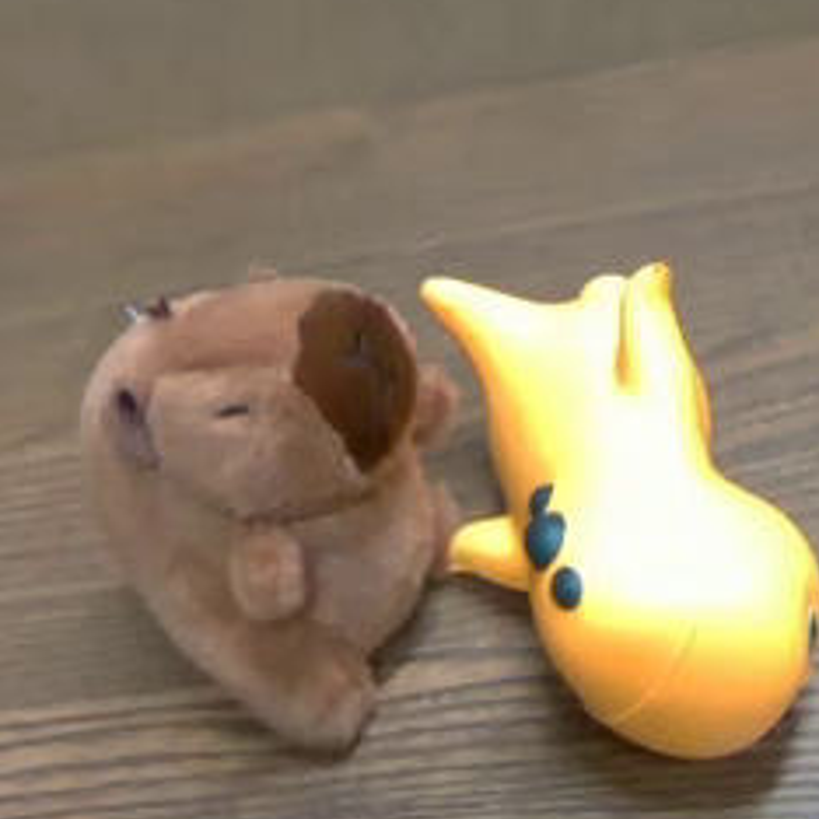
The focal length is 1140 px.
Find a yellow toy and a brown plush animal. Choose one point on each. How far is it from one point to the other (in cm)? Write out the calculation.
Yellow toy: pixel (663, 561), depth ≈ 23.7 cm
Brown plush animal: pixel (267, 411), depth ≈ 24.5 cm
Difference across the image ≈ 8.9 cm
Depth difference = 24.5 − 23.7 = 0.8 cm
Total distance = √(difference across the image² + depth difference²) = √(8.9² + 0.8²) = 8.9 cm
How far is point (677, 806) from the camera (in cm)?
25.2
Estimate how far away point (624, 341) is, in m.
0.293
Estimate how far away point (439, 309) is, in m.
0.334
